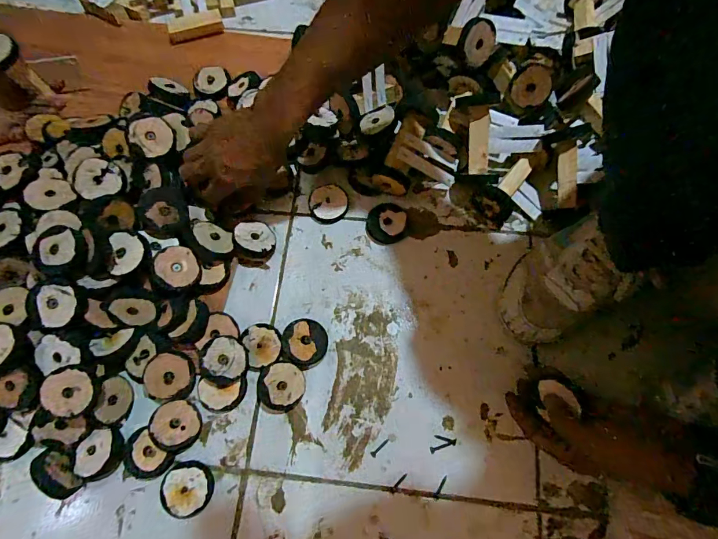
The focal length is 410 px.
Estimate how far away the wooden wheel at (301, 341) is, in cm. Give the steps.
Endpoints: (304, 318), (304, 369)
Physical size: about 5.8 cm
Size in the image = 369 - 318 = 51 px
Distance = focal length * physical size / size in the image = 410 * 5.8 / 51 = 46.6 cm
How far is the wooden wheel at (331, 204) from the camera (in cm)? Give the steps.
Endpoints: (308, 204), (349, 204)
Physical size: about 5.3 cm
Size in the image = 349 - 308 = 41 px
Distance = focal length * physical size / size in the image = 410 * 5.3 / 41 = 53.0 cm
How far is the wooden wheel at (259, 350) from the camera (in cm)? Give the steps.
Endpoints: (259, 323), (259, 370)
Physical size: about 5.3 cm
Size in the image = 370 - 323 = 47 px
Distance = focal length * physical size / size in the image = 410 * 5.3 / 47 = 46.2 cm
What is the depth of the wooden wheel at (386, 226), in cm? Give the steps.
Endpoints: (365, 224), (407, 224)
Physical size: about 5.3 cm
Size in the image = 407 - 365 = 42 px
Distance = focal length * physical size / size in the image = 410 * 5.3 / 42 = 51.7 cm
